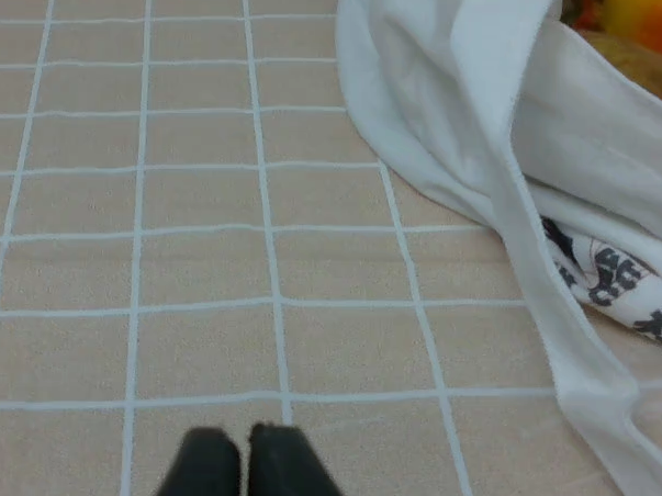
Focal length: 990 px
Which is nearer to us in this shot, the spot at (573, 121) or the spot at (425, 214)?
=> spot at (573, 121)
Which object lies further away from the lens, the spot at (379, 311) or the spot at (430, 471)?
=> spot at (379, 311)
Tell me the distance between the camera and the spot at (40, 232). I need it in centimeters. Roughly is fine.
=> 35
